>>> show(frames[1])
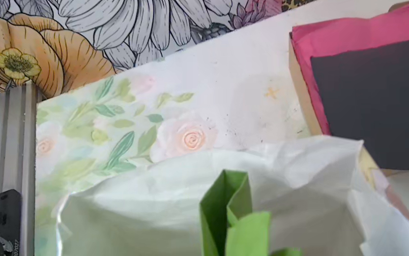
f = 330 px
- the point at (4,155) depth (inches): 21.4
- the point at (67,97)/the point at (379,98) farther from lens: point at (67,97)
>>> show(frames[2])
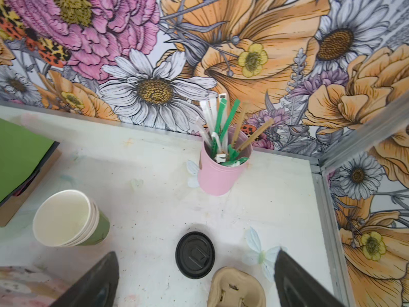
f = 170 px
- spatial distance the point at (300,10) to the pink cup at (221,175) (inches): 11.8
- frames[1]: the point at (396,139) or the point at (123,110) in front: point at (396,139)
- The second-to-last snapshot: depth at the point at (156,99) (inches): 21.2
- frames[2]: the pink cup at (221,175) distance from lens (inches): 14.9
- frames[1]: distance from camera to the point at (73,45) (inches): 24.0
